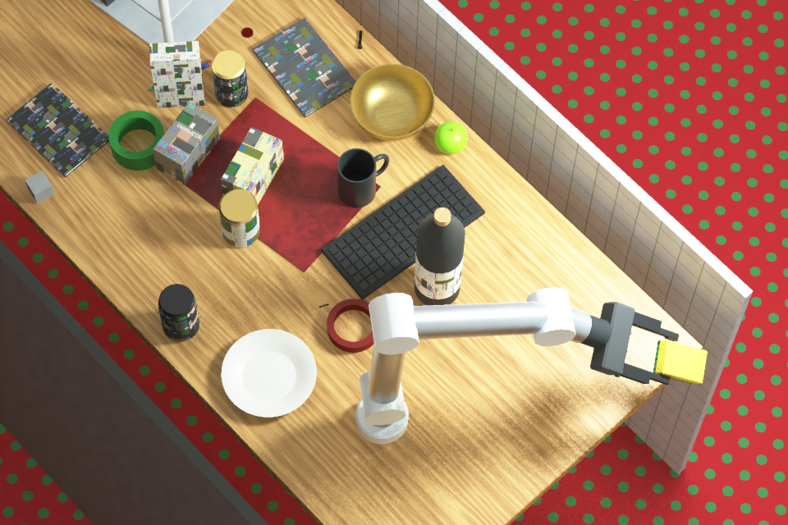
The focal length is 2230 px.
### What is the depth value of the bottle near x=439, y=258?
(A) 25.5 ft (B) 13.3 ft
(B) 13.3 ft

### distance from camera to the bowl near x=392, y=102?
(A) 4.4 ft (B) 8.0 ft (C) 14.6 ft
(C) 14.6 ft

### The mug near x=359, y=176 and the spot at x=779, y=367: which of them is farther from the lens?
(A) the mug near x=359, y=176 (B) the spot at x=779, y=367
(B) the spot at x=779, y=367

### Between the spot at x=229, y=230 and the spot at x=565, y=4, which is further from where the shot was taken?
(A) the spot at x=565, y=4 (B) the spot at x=229, y=230
(A) the spot at x=565, y=4

### Estimate the distance between the camera and the spot at x=398, y=258.
(A) 14.0 ft (B) 6.8 ft
(A) 14.0 ft

### depth of the spot at x=484, y=41
(A) 18.0 ft (B) 32.6 ft (C) 59.2 ft
(A) 18.0 ft

### At what distance from the camera does the spot at x=33, y=166 appear?
(A) 30.0 ft (B) 14.3 ft (C) 9.9 ft (D) 20.7 ft
(B) 14.3 ft

